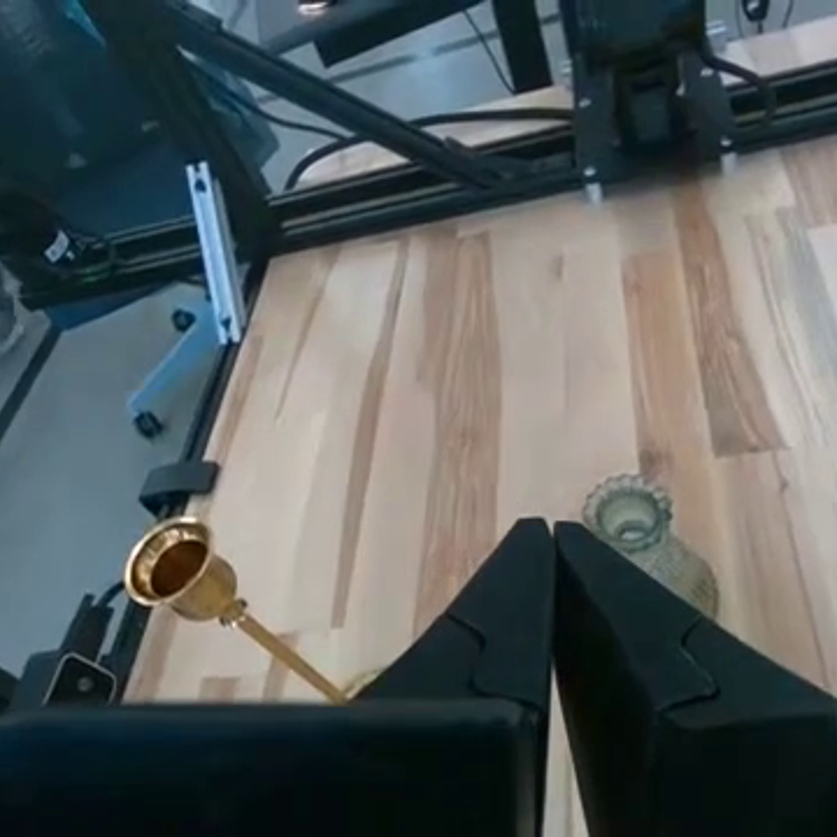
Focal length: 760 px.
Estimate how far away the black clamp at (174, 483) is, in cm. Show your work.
True size: about 6.2 cm
Edge pixels: (139, 501), (214, 464)
Size in pixels = sqrt((214 - 139)^2 + (501 - 464)^2) = 84 px
Depth = focal length * true size / size in pixels = 760 * 6.2 / 84 = 56.1 cm
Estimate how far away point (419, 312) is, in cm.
59.6
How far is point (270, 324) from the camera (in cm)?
64.4
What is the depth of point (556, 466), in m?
0.468
